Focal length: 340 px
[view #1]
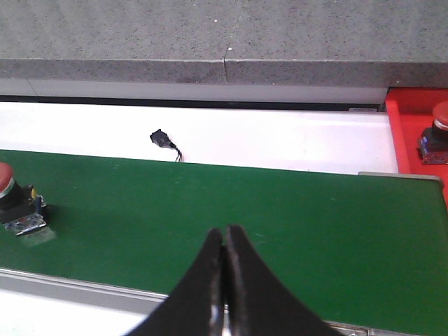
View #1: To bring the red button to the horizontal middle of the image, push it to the left.
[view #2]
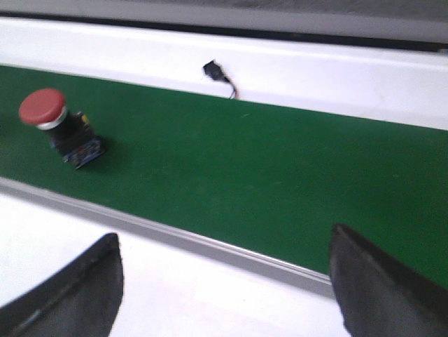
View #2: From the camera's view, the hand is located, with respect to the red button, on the right.
